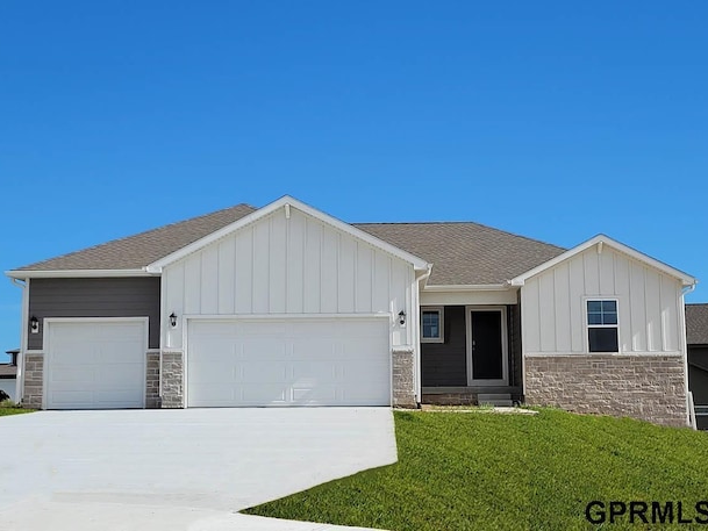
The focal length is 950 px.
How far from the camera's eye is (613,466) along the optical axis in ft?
45.8

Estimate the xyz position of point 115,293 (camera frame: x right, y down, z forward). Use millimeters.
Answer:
(-5656, 662, 22538)

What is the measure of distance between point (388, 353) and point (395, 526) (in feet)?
36.6

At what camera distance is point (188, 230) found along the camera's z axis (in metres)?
25.9

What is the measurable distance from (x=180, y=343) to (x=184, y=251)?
81.2 inches

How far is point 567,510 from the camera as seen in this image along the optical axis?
36.0 feet

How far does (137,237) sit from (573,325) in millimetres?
11472

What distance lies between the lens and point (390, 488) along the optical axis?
11564 mm

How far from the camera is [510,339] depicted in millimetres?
24564

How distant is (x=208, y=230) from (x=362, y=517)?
53.1 feet

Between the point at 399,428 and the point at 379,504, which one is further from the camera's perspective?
the point at 399,428

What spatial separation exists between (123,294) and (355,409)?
6.36 m

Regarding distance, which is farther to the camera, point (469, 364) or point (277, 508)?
point (469, 364)

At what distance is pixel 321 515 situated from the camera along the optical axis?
10.4 metres

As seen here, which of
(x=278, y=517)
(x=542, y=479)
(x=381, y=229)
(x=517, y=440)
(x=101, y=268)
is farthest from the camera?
(x=381, y=229)

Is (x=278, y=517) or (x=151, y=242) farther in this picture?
(x=151, y=242)

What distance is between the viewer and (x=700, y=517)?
1110cm

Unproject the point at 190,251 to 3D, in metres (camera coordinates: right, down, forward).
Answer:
(-3.67, -0.31, 21.27)

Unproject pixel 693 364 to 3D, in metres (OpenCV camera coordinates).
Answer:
(11.38, 3.31, 31.92)

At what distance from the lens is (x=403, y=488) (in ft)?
38.0

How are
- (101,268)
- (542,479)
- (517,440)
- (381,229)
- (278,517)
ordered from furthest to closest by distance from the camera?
1. (381,229)
2. (101,268)
3. (517,440)
4. (542,479)
5. (278,517)

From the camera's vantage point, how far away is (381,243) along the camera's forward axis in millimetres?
20956

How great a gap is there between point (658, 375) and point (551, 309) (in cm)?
291
